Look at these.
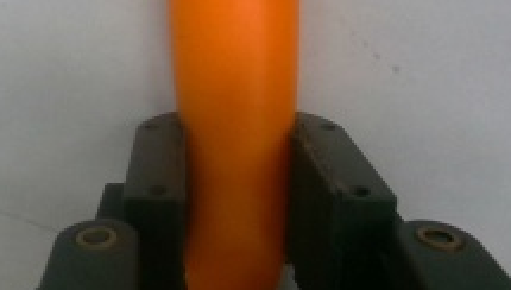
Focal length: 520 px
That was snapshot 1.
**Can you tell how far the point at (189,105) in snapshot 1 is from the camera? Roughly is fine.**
Close to 9 centimetres.

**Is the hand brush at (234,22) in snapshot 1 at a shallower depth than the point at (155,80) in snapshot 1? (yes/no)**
yes

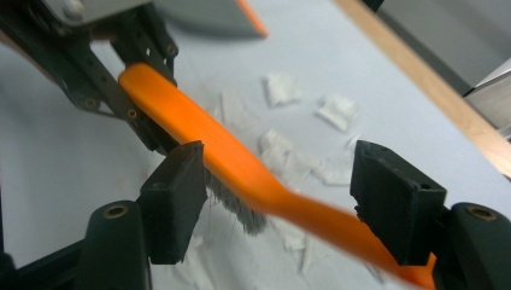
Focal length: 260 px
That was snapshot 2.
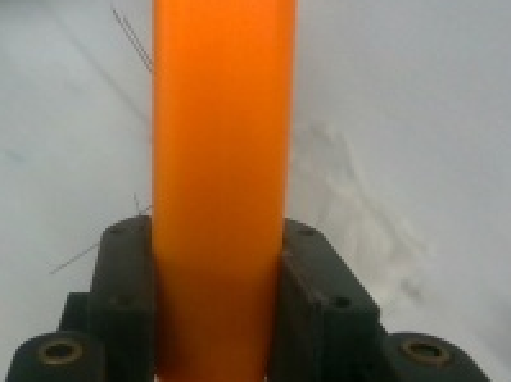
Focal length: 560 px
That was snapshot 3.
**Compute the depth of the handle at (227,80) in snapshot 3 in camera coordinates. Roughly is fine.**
Looks like 9 centimetres.

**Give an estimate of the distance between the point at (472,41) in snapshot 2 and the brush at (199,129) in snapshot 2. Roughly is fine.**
That's roughly 176 centimetres.

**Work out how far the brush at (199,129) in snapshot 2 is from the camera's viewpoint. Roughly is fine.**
About 14 centimetres.

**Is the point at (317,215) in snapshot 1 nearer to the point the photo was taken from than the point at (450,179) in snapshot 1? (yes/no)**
yes

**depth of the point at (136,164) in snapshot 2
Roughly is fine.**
Looks like 24 centimetres.

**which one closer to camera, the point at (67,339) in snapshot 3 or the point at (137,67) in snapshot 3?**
That would be the point at (67,339) in snapshot 3.

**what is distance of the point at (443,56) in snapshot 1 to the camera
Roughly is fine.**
That's 11 centimetres.

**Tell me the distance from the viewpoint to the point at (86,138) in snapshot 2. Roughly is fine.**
25 centimetres or so.

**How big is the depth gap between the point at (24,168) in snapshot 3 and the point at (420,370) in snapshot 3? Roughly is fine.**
The point at (24,168) in snapshot 3 is farther by 11 centimetres.

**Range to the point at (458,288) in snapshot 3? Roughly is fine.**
The point at (458,288) in snapshot 3 sits about 14 centimetres away.

